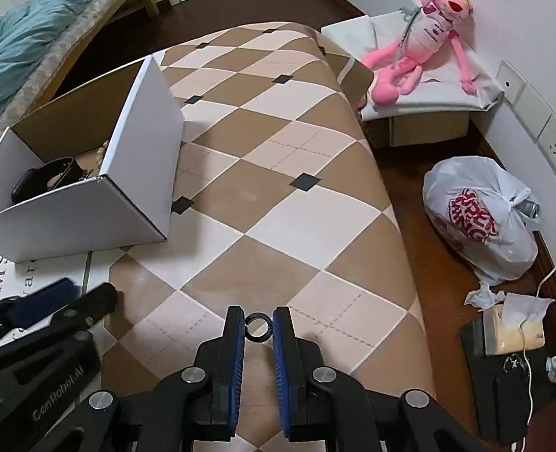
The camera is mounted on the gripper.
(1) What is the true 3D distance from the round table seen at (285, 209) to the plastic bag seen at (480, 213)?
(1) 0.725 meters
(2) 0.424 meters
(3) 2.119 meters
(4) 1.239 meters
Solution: (2)
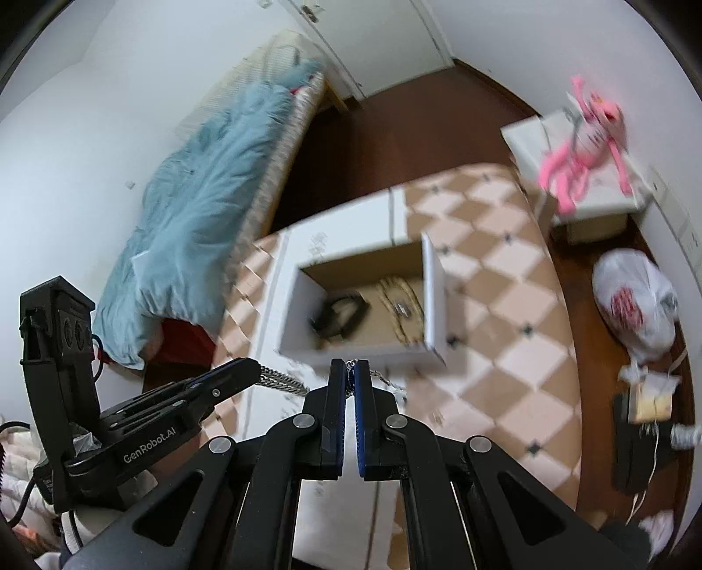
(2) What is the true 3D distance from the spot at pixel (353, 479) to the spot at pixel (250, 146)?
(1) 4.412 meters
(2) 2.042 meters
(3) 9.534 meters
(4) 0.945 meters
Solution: (4)
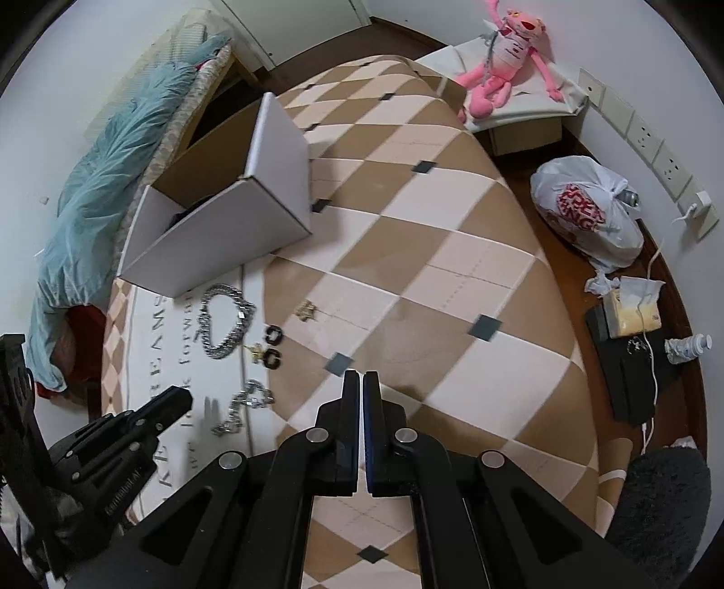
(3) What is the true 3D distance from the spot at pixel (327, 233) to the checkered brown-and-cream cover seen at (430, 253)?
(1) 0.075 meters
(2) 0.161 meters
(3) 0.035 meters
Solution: (1)
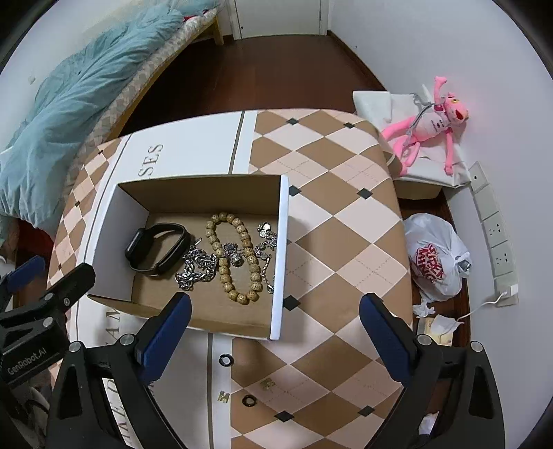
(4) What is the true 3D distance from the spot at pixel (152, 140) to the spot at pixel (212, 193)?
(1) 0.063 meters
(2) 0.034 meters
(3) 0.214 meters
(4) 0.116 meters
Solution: (3)
